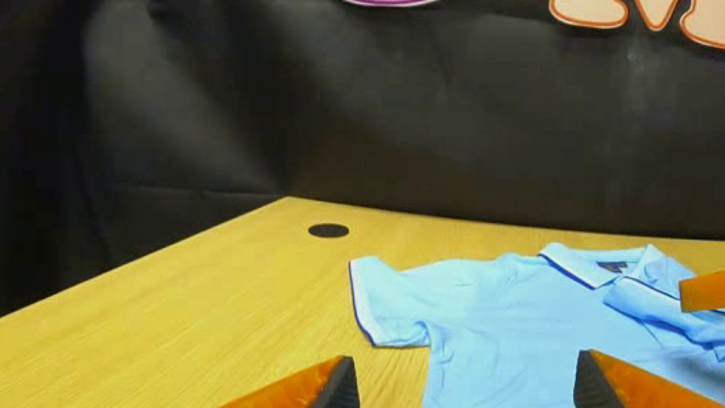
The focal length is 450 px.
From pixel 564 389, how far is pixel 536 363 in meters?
0.04

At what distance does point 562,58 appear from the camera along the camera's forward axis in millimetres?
518

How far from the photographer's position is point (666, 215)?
527 millimetres

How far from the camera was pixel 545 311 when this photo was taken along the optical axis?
13.79 inches

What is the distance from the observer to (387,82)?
1.976ft

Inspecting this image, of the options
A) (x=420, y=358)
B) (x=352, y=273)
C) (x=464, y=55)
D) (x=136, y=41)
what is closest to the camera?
(x=420, y=358)

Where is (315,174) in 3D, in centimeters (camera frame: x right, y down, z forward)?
(-7.5, -5.1, 68.5)

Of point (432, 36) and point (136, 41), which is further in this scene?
point (136, 41)

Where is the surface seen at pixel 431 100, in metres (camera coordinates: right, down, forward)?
(0.093, -0.164, 0.590)

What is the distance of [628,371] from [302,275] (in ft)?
1.14

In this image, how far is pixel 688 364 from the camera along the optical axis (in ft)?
0.76

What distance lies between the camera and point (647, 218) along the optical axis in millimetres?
537

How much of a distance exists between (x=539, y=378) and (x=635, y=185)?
0.42 m

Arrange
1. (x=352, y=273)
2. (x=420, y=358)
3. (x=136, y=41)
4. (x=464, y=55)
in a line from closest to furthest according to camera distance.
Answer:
1. (x=420, y=358)
2. (x=352, y=273)
3. (x=464, y=55)
4. (x=136, y=41)

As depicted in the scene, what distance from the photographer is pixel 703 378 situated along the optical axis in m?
0.21

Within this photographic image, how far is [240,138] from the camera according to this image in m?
0.69

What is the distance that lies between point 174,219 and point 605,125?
72.3 cm

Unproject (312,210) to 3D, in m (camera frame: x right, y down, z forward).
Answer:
(-0.076, 0.011, 0.657)

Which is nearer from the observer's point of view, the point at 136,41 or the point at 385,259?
the point at 385,259

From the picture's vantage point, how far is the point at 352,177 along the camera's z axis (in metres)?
0.67

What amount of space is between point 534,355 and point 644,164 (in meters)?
0.41

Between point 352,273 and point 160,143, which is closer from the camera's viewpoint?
point 352,273

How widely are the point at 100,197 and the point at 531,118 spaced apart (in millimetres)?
820
